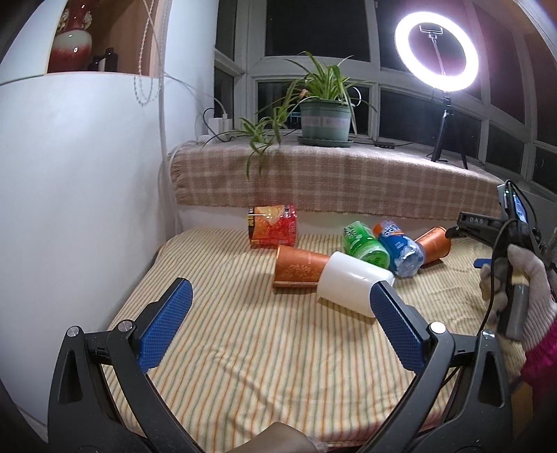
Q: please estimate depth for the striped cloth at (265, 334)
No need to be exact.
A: The z-distance from the camera to the striped cloth at (265, 334) is 25 cm.
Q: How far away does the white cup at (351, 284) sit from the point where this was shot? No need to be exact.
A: The white cup at (351, 284) is at a depth of 26 cm.
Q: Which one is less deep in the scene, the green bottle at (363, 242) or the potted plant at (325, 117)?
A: Between the green bottle at (363, 242) and the potted plant at (325, 117), the one more in the foreground is the green bottle.
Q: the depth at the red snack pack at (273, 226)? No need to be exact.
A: The depth of the red snack pack at (273, 226) is 41 cm.
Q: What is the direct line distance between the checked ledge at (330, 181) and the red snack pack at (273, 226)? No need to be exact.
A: The checked ledge at (330, 181) and the red snack pack at (273, 226) sit about 15 cm from each other.
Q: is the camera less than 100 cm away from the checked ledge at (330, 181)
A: yes
